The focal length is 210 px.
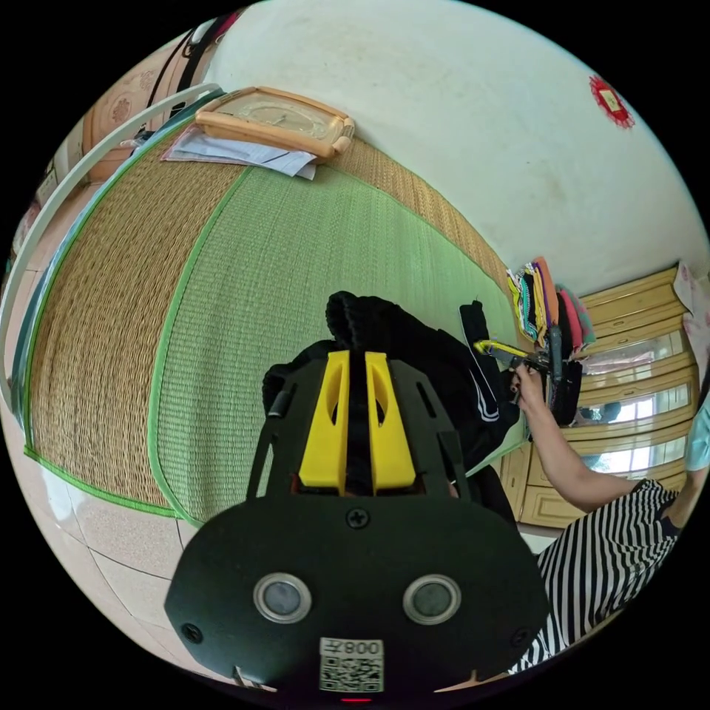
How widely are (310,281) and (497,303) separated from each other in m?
0.872

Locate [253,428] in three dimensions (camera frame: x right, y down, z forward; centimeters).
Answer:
(-14.2, 9.0, 25.1)

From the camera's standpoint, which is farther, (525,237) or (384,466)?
(525,237)

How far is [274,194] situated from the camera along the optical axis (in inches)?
12.38

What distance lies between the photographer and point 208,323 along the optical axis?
0.237m

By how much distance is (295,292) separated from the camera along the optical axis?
0.317 m

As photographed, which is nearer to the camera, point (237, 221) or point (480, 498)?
point (237, 221)

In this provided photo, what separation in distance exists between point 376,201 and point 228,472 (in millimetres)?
667

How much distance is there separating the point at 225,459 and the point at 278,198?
1.510 feet

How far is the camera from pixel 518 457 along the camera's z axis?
1.422 metres

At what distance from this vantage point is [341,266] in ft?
1.230

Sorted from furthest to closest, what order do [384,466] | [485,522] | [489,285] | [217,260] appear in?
[489,285] > [217,260] > [384,466] > [485,522]

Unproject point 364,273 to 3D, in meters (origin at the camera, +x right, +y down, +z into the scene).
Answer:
(0.011, -0.180, 0.402)

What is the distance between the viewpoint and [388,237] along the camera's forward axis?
46.4 cm

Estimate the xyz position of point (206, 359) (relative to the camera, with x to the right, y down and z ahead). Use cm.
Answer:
(-19.9, -0.3, 23.0)

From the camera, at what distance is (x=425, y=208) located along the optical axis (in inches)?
23.91

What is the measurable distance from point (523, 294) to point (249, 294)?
1.332 meters

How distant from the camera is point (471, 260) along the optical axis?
0.732 m

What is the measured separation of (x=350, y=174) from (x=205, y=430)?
664 mm

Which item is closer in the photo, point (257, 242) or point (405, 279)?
point (257, 242)

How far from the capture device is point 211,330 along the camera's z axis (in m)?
0.238

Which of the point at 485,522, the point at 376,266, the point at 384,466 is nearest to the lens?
the point at 485,522

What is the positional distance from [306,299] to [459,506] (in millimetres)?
334
